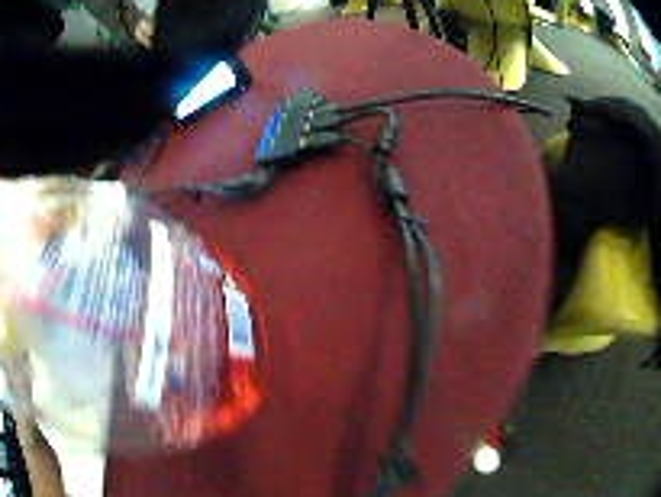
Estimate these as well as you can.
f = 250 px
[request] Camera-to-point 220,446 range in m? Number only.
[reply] 0.12
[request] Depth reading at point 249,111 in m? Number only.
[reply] 0.28
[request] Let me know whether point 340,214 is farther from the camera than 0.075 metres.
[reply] yes
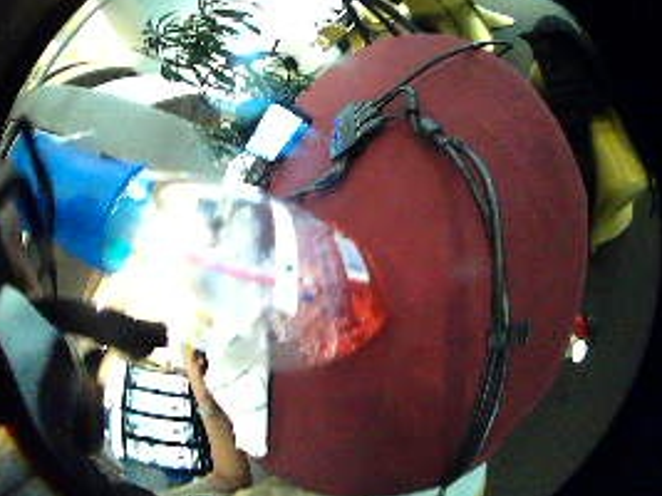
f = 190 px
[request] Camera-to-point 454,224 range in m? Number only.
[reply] 0.11
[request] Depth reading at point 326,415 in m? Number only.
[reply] 0.13
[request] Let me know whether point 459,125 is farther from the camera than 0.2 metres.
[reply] no
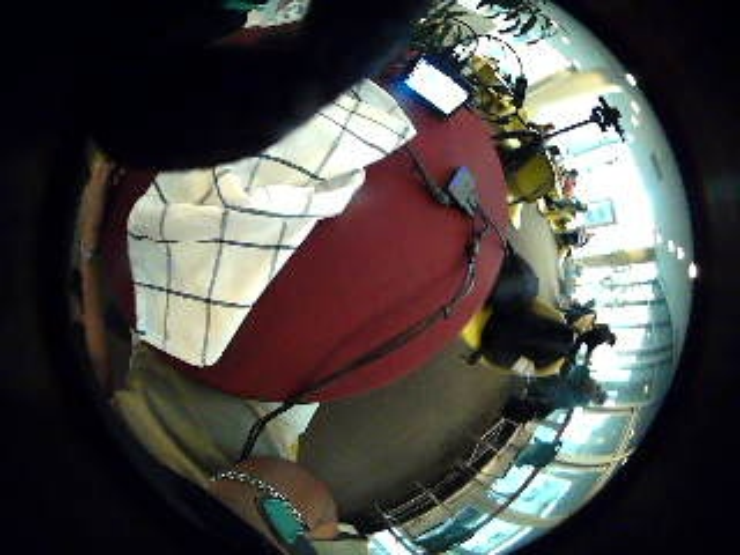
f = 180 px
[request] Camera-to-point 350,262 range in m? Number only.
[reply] 0.19
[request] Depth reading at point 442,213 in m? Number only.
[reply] 0.26
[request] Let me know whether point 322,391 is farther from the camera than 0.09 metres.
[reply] yes
